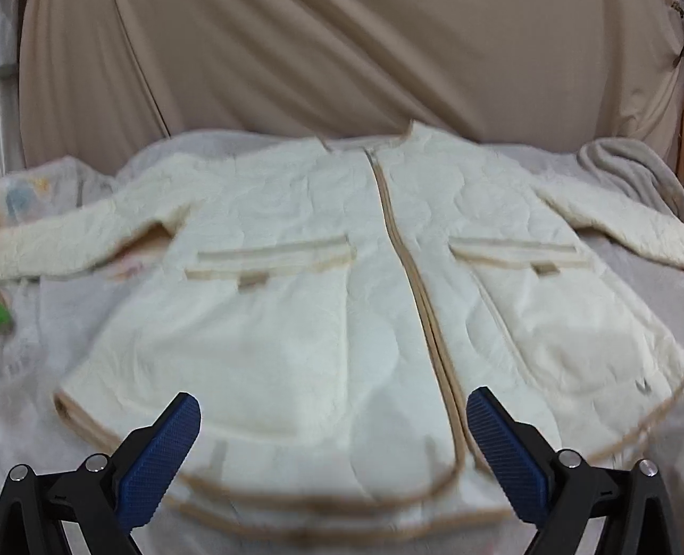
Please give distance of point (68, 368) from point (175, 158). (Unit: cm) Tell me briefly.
~37.6 cm
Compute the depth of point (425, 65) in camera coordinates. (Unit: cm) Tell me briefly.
52.3 cm, roughly.
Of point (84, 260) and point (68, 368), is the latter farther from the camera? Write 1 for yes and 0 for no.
0
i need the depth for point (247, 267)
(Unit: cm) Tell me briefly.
Roughly 27.5 cm.
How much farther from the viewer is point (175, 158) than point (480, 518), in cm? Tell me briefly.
Estimated 35.9 cm.
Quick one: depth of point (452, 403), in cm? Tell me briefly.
Looks like 15.0 cm.
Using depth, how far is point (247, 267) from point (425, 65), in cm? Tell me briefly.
Just about 53.0 cm.
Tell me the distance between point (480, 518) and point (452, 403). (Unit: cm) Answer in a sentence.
It comes to 6.2 cm.
